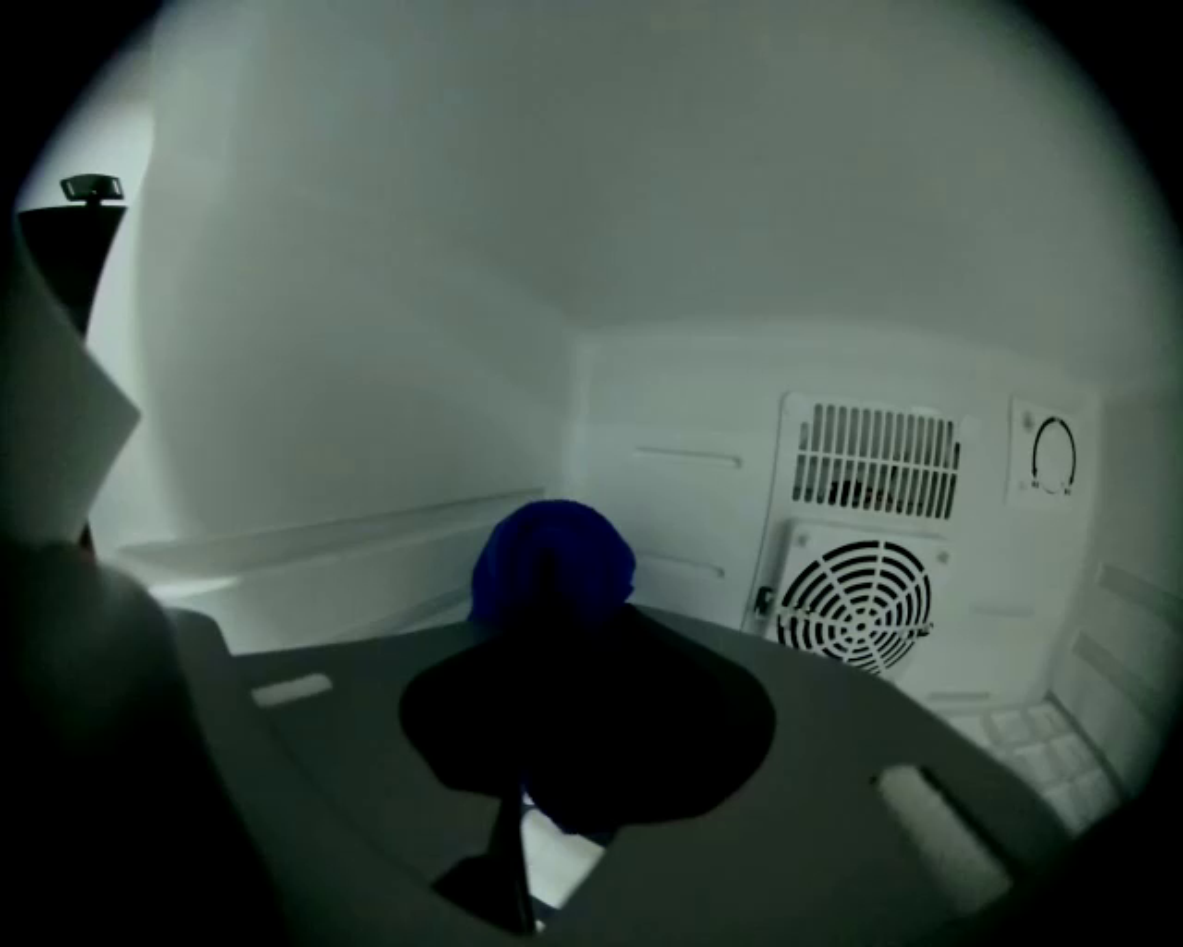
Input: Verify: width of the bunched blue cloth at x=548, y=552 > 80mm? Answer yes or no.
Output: No
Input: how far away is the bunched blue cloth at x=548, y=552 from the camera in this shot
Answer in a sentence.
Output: Relative to the camera, the bunched blue cloth at x=548, y=552 sits at a depth of 3.8in.
